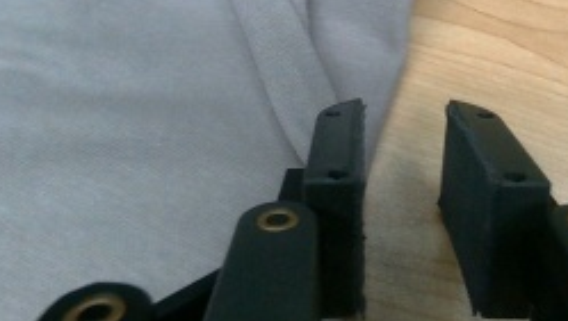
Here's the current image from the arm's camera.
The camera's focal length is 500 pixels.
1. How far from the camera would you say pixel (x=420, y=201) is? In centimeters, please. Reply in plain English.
From the lens, pixel (x=420, y=201) is about 11.2 centimetres away.
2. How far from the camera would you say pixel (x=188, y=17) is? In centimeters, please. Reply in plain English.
From the lens, pixel (x=188, y=17) is about 12.7 centimetres away.
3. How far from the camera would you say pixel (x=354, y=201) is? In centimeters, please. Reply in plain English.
From the lens, pixel (x=354, y=201) is about 7.2 centimetres away.
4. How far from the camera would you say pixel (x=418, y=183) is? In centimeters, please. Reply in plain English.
From the lens, pixel (x=418, y=183) is about 11.3 centimetres away.
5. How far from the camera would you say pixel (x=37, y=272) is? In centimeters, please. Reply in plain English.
From the lens, pixel (x=37, y=272) is about 9.9 centimetres away.
